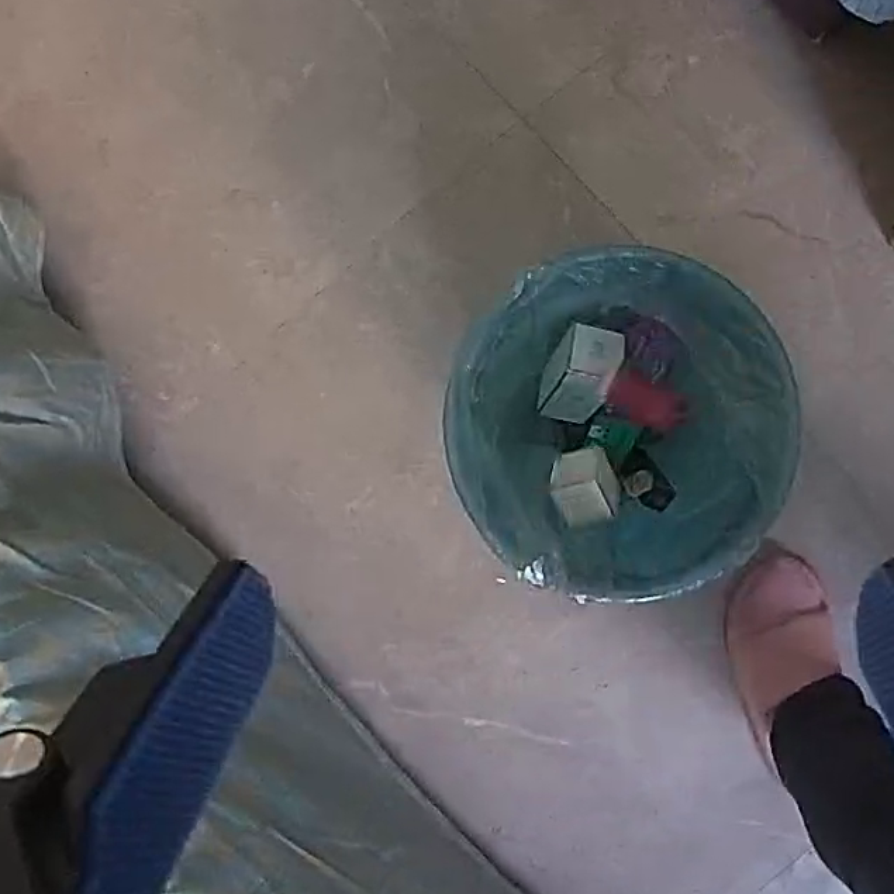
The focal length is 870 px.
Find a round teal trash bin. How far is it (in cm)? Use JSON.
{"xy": [729, 462], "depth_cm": 64.1}
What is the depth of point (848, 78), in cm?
88.9
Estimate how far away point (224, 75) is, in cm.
86.7
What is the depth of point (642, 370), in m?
0.723
